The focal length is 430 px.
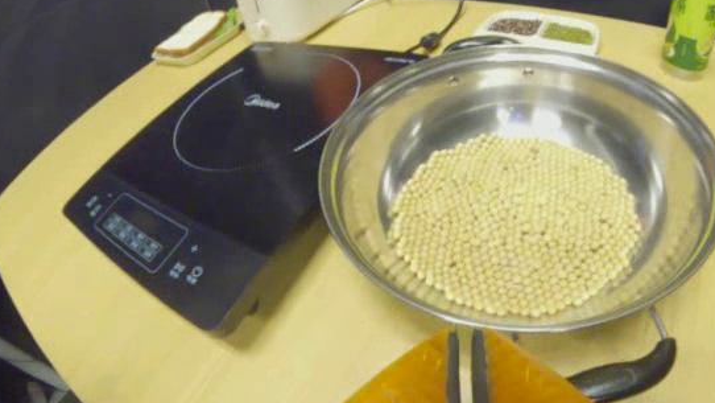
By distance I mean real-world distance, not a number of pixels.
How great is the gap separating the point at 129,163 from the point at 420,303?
335mm

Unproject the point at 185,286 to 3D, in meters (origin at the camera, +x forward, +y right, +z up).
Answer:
(0.273, -0.121, -0.066)

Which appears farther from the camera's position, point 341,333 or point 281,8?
point 281,8

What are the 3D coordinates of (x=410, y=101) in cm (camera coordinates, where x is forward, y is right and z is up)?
(35.6, 4.4, 9.8)

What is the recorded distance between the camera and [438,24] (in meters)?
0.597

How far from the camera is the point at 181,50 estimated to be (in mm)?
640

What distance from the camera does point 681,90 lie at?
37.2 centimetres

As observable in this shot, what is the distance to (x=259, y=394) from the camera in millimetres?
261

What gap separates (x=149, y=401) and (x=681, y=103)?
49.0cm

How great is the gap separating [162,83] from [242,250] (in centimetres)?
48.8

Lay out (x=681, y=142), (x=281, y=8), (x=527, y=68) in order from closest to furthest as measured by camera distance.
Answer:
(x=681, y=142) → (x=527, y=68) → (x=281, y=8)

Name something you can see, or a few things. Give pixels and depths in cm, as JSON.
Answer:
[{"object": "green bottle", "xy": [694, 3], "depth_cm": 30.6}, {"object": "black induction cooktop", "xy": [231, 140], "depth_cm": 38.3}, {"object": "small divided dish", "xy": [542, 29], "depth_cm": 50.2}, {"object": "steel pot", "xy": [455, 101], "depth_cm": 36.1}]

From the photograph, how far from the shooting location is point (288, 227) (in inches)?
11.73

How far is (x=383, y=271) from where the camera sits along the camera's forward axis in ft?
0.823

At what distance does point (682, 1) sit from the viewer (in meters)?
0.319

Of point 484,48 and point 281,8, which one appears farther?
point 281,8

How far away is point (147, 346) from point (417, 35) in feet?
1.849

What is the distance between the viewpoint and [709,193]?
210mm
